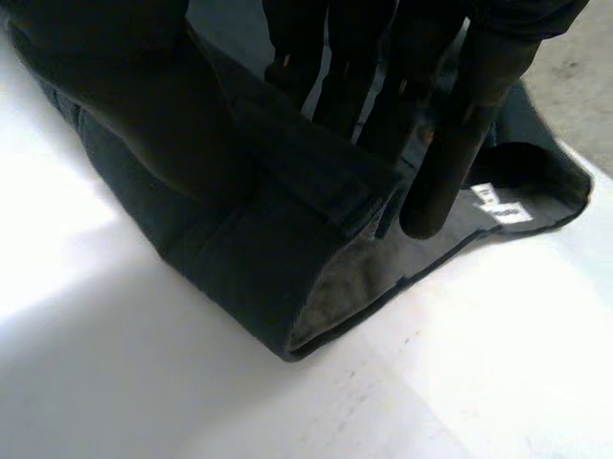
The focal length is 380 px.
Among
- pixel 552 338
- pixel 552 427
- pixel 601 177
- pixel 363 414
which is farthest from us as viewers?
pixel 601 177

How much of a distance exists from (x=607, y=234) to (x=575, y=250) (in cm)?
9.1

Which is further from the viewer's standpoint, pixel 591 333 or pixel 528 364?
pixel 591 333

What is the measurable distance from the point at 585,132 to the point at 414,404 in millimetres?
552

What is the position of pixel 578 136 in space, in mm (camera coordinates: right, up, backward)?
(386, 126, -522)

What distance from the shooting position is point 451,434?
5.27 inches

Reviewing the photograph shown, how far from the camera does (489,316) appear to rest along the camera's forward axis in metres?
0.188

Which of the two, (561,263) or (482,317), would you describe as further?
(561,263)

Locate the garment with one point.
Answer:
(250, 269)

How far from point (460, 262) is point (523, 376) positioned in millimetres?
62

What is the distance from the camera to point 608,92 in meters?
0.487

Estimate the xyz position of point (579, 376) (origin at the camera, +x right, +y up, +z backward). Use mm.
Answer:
(139, -75, -187)

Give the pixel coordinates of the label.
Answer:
(498, 208)

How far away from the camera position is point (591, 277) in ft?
0.874

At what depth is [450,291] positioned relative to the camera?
0.187 metres

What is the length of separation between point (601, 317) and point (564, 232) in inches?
3.38

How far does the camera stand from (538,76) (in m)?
0.526

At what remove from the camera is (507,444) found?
141mm

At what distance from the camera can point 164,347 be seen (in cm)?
11.6
